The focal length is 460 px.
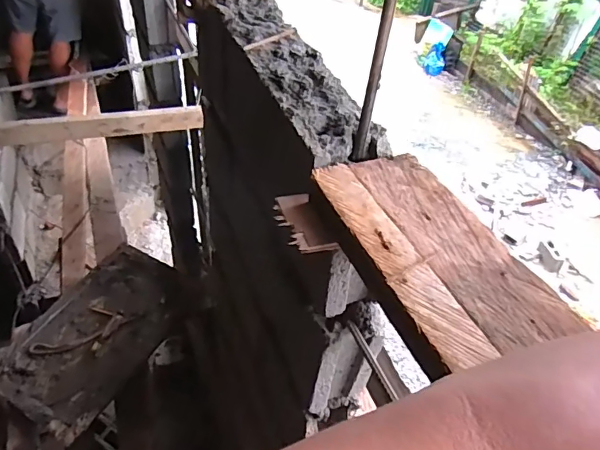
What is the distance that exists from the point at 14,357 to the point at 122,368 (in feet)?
1.135

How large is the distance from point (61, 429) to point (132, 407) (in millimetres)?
198

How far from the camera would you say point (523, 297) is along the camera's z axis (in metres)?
0.348

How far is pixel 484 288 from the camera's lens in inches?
13.79

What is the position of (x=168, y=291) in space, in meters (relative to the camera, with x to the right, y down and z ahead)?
(-0.445, 0.225, 1.571)

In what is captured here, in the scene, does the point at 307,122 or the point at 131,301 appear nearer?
the point at 307,122

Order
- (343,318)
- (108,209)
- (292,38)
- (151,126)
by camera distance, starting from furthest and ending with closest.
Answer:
(108,209)
(151,126)
(292,38)
(343,318)

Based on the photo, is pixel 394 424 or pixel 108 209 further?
pixel 108 209

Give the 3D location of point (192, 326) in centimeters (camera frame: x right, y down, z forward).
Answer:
(-55.9, 52.5, 240.3)

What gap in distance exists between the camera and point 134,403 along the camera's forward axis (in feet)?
4.713

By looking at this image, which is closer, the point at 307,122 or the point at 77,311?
the point at 307,122

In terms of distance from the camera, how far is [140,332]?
1.483m

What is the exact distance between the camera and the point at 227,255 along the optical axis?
1054mm

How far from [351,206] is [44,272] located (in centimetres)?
264.3

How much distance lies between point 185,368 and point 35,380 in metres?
1.099

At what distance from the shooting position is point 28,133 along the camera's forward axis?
107.5 centimetres

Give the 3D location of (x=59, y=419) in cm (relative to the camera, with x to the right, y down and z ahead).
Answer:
(-68.8, 55.7, 132.6)

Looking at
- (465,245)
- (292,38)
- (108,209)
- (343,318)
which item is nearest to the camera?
(465,245)

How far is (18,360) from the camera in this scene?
144.3 centimetres

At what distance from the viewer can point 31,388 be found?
1386mm

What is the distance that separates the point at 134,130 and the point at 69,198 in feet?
3.168

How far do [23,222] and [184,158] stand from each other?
1239mm

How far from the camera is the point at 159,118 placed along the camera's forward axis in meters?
1.194
